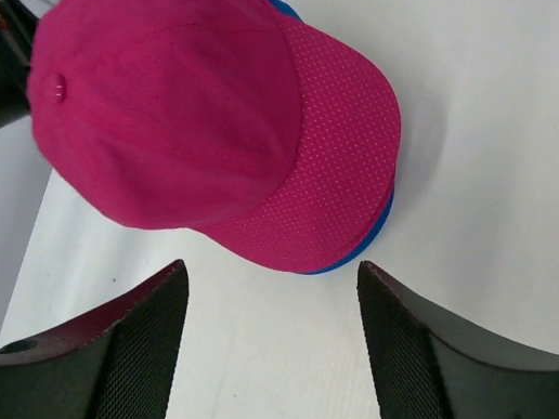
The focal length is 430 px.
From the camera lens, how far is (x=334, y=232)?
0.28 meters

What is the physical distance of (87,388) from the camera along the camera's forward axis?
7.1 centimetres

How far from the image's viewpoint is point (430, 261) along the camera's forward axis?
326 mm

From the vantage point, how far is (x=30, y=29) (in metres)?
0.32

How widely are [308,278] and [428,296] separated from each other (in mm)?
108

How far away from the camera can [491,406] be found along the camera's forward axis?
0.06 metres

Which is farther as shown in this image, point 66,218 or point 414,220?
point 66,218

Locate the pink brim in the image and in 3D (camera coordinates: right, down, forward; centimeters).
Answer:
[327, 161], at (3.0, -3.0, 26.4)

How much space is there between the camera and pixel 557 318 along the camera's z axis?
27.1 cm

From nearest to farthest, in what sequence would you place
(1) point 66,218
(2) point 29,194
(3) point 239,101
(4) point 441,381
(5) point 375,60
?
(4) point 441,381 → (3) point 239,101 → (5) point 375,60 → (1) point 66,218 → (2) point 29,194

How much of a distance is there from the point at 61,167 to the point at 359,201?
0.608ft

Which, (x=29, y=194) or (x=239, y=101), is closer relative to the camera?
(x=239, y=101)

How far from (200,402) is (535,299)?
31.6 cm

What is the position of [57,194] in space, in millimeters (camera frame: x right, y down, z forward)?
(-359, -25, 683)

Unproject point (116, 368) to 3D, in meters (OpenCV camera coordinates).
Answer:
(-0.032, 0.032, 0.083)

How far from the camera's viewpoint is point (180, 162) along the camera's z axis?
22.9cm

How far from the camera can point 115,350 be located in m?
0.08

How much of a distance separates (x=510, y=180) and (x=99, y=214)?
516 mm
